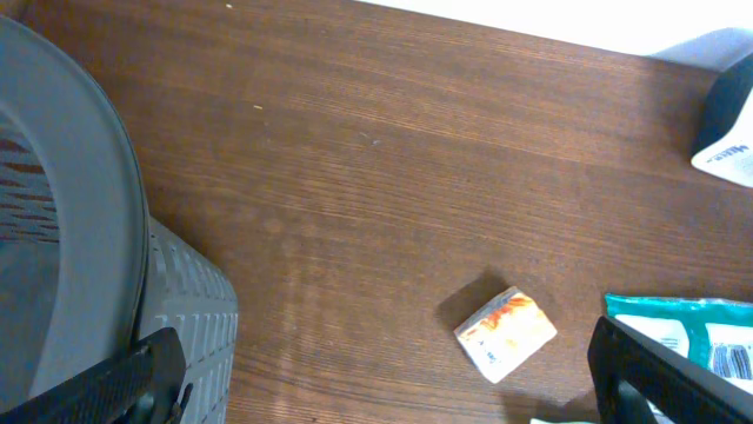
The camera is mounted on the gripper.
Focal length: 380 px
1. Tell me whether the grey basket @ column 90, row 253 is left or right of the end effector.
The grey basket @ column 90, row 253 lies to the gripper's left.
